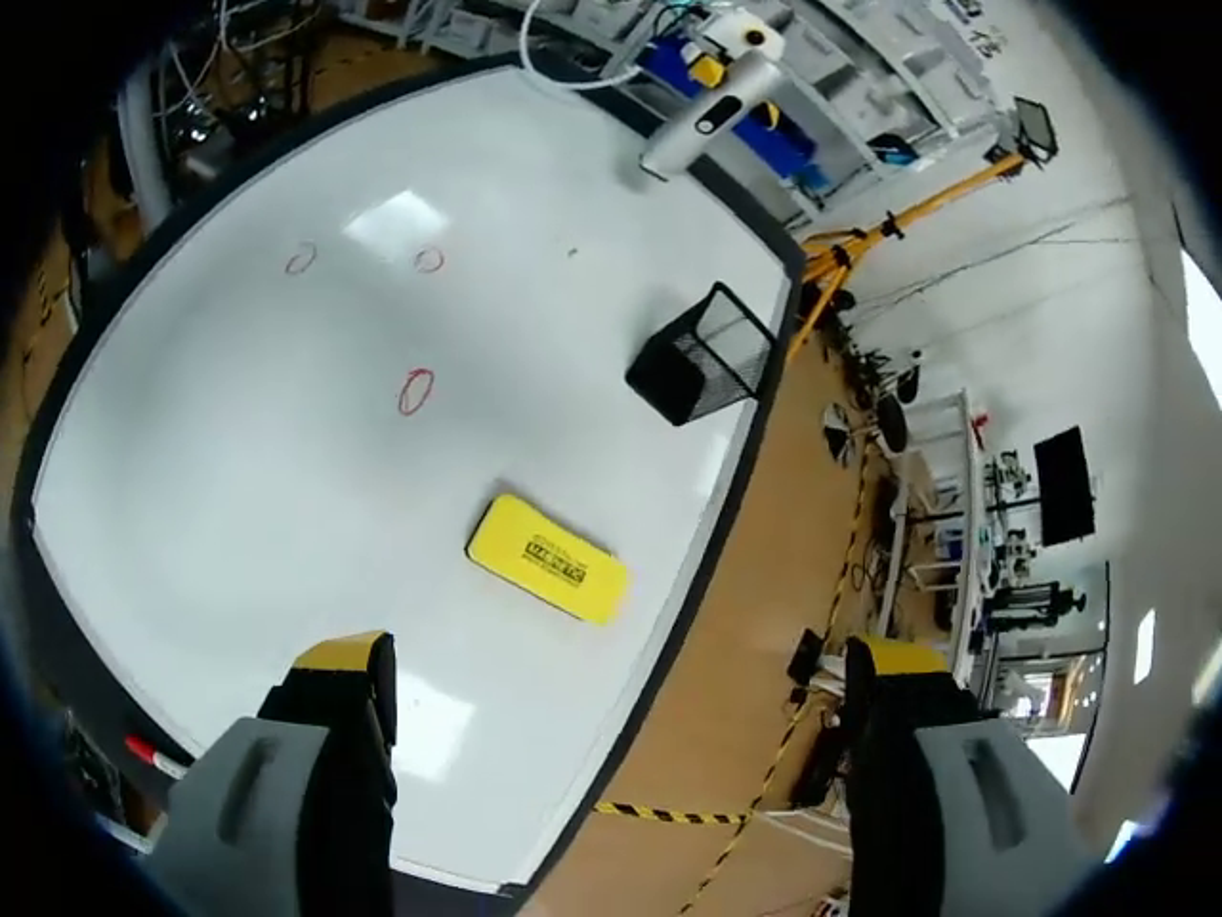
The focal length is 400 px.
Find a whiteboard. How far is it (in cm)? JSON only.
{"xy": [388, 339], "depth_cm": 25.0}
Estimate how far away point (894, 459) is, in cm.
237.5
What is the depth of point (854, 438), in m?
2.117
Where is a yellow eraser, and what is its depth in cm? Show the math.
Position in the image: (516, 543)
Edges: (532, 594), (568, 533)
Apparent size = √((568 − 532)² + (594 − 533)²) = 71 px
Physical size ≈ 4.7 cm
Distance from the camera = focal length × physical size ÷ apparent size = 400 × 4.7 ÷ 71 = 26.5 cm
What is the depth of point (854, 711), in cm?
7.6
